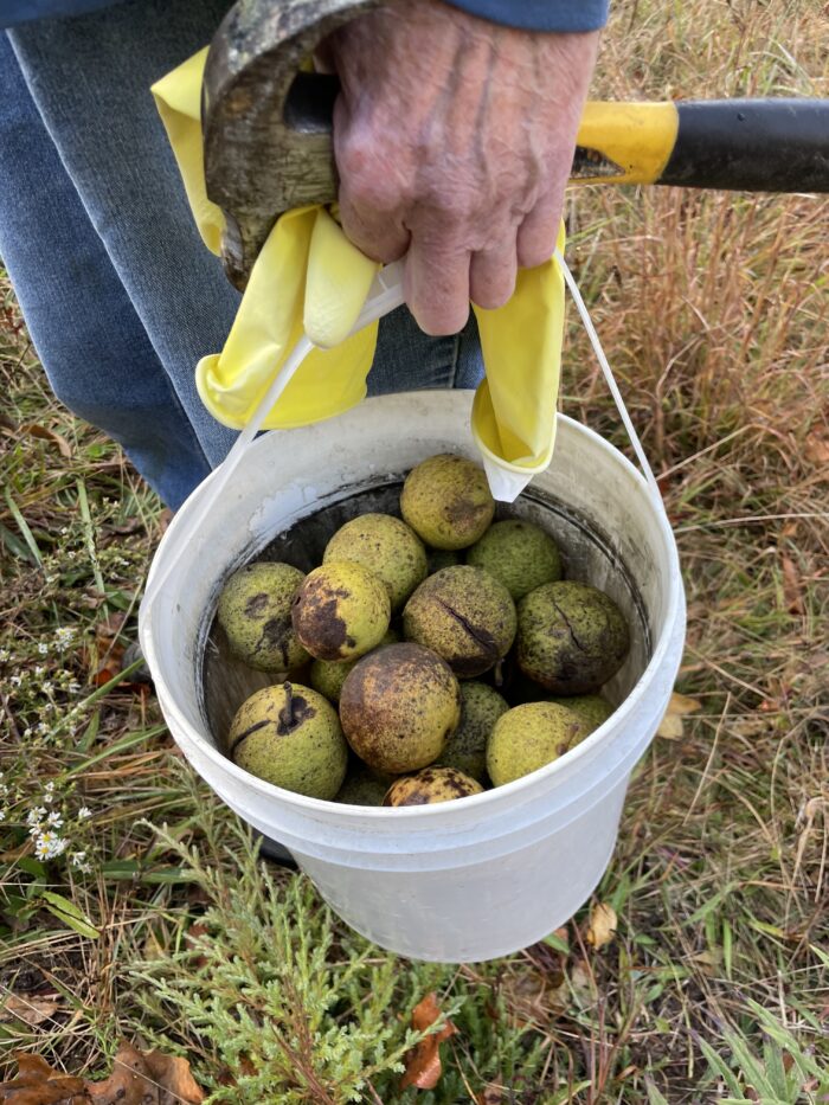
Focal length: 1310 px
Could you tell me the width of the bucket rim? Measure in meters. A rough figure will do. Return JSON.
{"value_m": 0.22}
